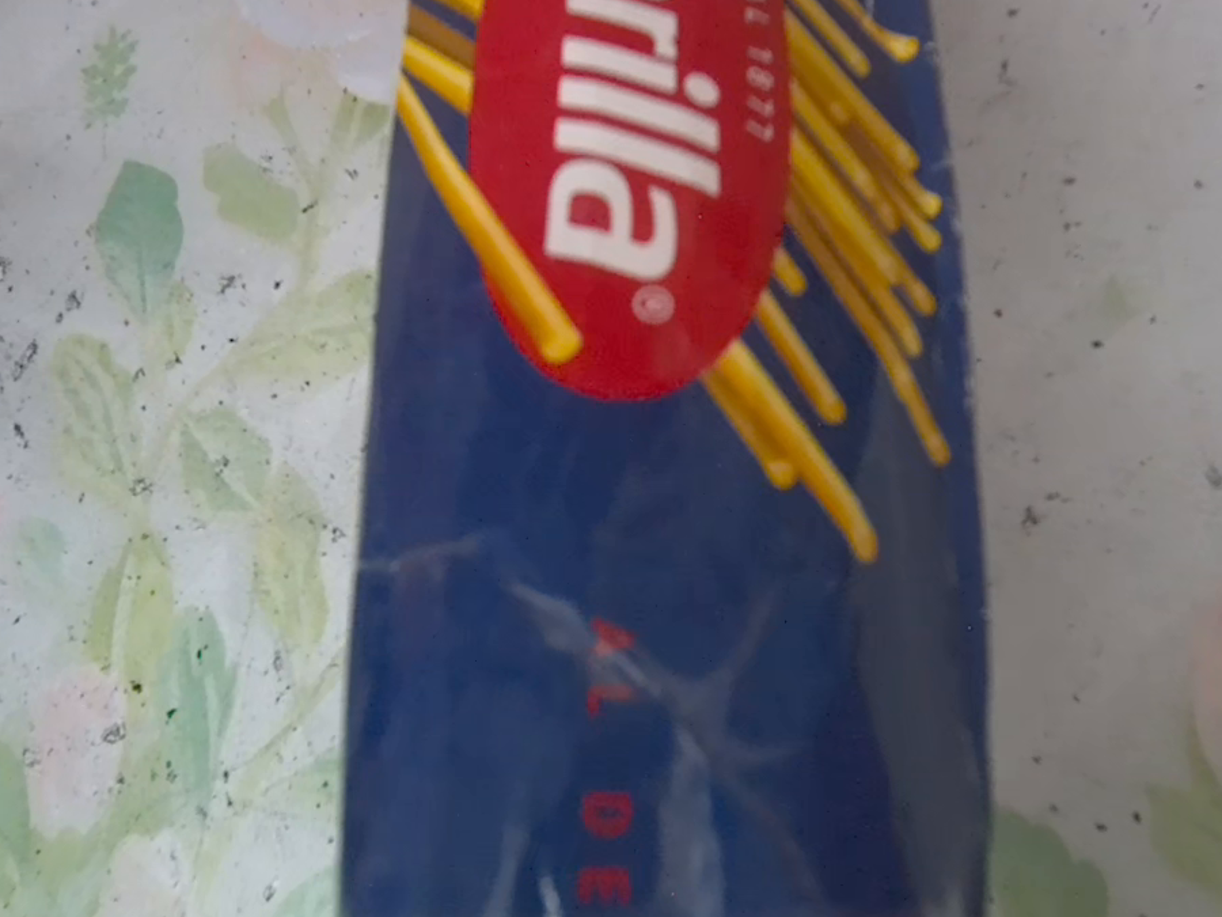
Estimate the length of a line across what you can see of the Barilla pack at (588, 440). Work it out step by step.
Actual span ≈ 5.3 cm
Opposite edges: (370, 436), (971, 448)
Apparent span = √((971 - 370)² + (448 - 436)²) = 601 px
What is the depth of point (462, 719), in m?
0.064
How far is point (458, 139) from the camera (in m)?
0.087
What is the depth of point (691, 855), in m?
0.059
